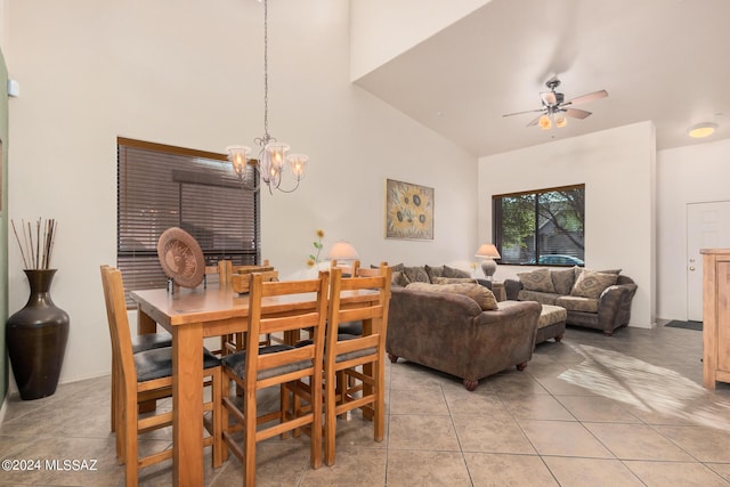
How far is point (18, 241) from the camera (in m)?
2.785
